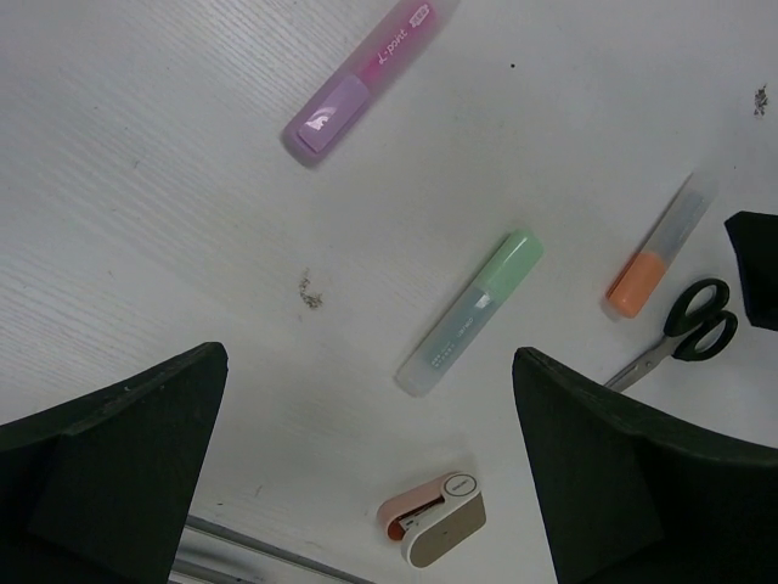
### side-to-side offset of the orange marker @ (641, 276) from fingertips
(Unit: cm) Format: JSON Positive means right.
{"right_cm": 17.8}

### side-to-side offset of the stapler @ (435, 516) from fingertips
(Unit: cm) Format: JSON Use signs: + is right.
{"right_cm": 3.6}

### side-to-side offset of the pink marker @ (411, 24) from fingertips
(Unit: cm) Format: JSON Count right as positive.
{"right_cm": 1.8}

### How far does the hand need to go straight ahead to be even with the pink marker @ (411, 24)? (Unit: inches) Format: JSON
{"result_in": 6.8}

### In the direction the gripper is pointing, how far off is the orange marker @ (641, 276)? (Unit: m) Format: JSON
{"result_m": 0.133}

